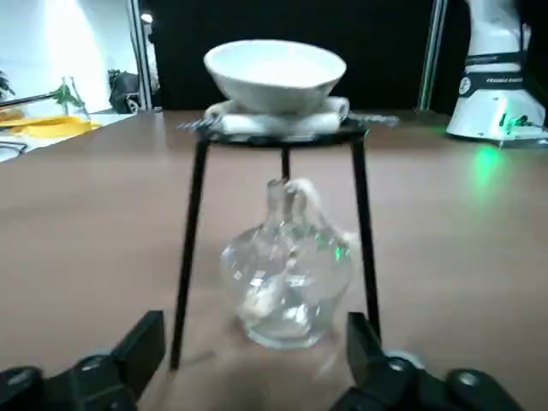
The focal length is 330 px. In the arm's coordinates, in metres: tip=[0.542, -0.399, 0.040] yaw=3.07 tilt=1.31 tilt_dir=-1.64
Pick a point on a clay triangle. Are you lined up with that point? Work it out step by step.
Clay triangle: pixel (330, 121)
Spot straight below the gripper: (261, 381)
Error right in the image ≈ 0.033 m
Error up in the image ≈ 0.016 m
Image right, in the arm's axes = (cos(yaw), sin(yaw)) = (cos(3.07), sin(3.07)) = (-0.997, 0.072)
Image up, in the arm's axes = (-sin(yaw), cos(yaw)) = (-0.072, -0.997)
Move = error right × image right + error up × image up = 0.033 × (-0.997, 0.072) + 0.016 × (-0.072, -0.997) = (-0.034, -0.014) m
New position = tip + move = (0.542, -0.399) + (-0.034, -0.014) = (0.508, -0.413) m
Distance to move = √((-0.034)² + (-0.014)²) = 0.037 m
Lined up (within 0.02 m)? 0.037 ≥ 0.02, so no
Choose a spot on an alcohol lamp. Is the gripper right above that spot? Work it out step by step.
Alcohol lamp: pixel (288, 279)
Spot straight below the gripper: (261, 381)
Error right in the image ≈ 0.015 m
Error up in the image ≈ 0.023 m
Image right, in the arm's axes = (cos(yaw), sin(yaw)) = (cos(3.07), sin(3.07)) = (-0.997, 0.072)
Image up, in the arm's axes = (-sin(yaw), cos(yaw)) = (-0.072, -0.997)
Move = error right × image right + error up × image up = 0.015 × (-0.997, 0.072) + 0.023 × (-0.072, -0.997) = (-0.017, -0.022) m
New position = tip + move = (0.542, -0.399) + (-0.017, -0.022) = (0.525, -0.421) m
Distance to move = √((-0.017)² + (-0.022)²) = 0.028 m
Lined up (within 0.02 m)? 0.028 ≥ 0.02, so no
